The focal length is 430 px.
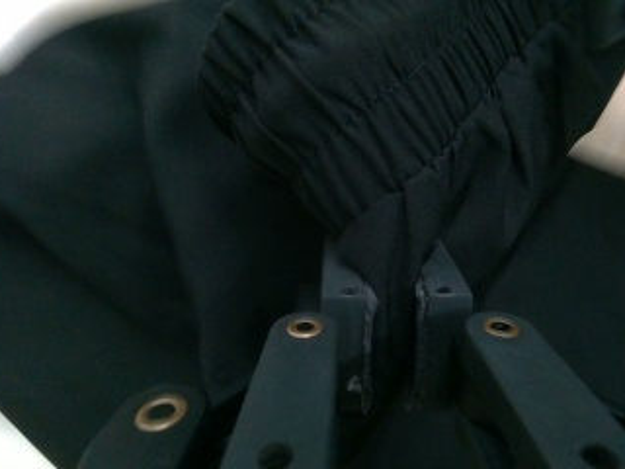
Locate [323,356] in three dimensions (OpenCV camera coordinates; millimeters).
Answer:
(2, 18, 64)

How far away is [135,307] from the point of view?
6.12 inches

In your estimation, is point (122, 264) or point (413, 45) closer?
point (413, 45)

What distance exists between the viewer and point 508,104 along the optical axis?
0.380 ft

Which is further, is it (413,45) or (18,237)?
(18,237)

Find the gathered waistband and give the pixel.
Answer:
[383,108]

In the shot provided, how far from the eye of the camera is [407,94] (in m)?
0.094

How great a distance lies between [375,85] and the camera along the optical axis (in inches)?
3.62

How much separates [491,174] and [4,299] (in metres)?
0.166

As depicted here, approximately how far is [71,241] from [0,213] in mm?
31

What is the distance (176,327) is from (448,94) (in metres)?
0.117

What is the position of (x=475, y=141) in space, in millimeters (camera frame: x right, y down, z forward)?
(43, -24, 109)

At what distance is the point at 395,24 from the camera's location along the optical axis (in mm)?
93

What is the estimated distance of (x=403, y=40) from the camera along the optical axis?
94 mm

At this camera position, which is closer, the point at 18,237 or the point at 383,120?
the point at 383,120

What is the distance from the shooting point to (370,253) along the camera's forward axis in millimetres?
87

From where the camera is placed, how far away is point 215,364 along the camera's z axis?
130 mm

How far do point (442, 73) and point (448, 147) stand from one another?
0.72 inches
